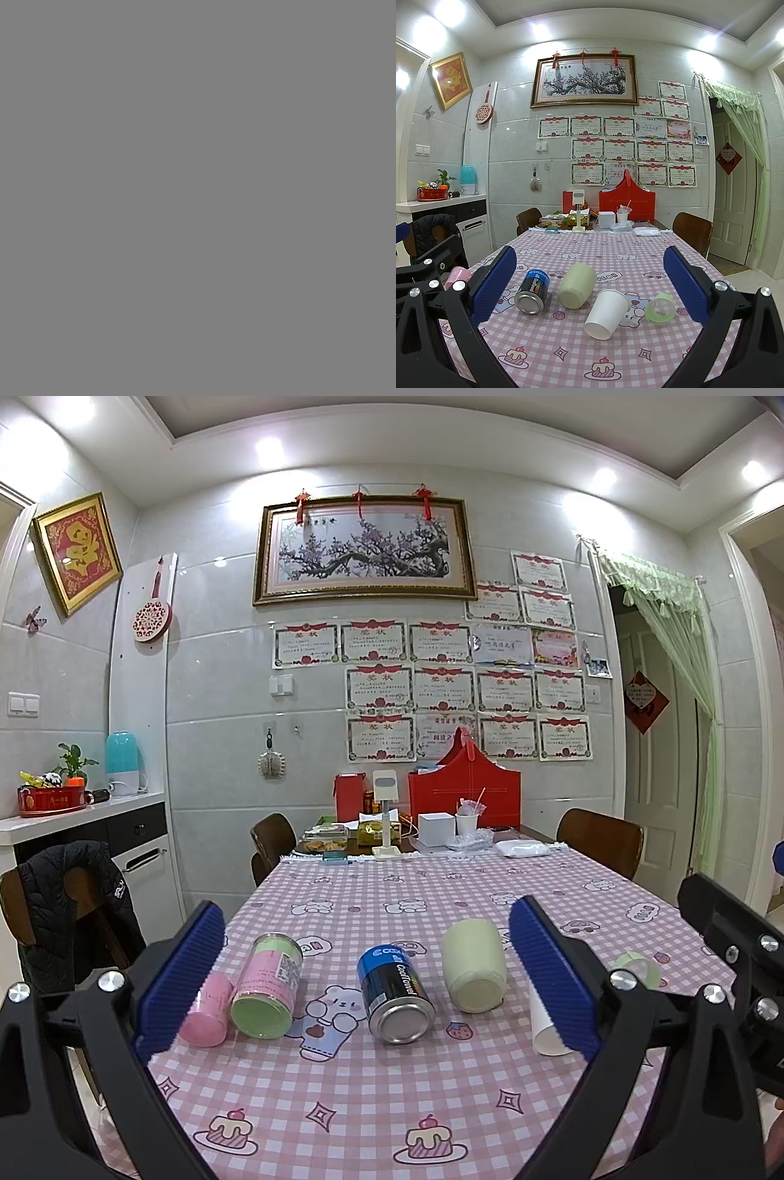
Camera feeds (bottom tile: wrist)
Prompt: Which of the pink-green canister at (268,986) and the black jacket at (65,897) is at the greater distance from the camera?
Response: black jacket

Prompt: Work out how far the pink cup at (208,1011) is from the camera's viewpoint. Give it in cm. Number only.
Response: 27.7

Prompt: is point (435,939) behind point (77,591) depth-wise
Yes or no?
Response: no

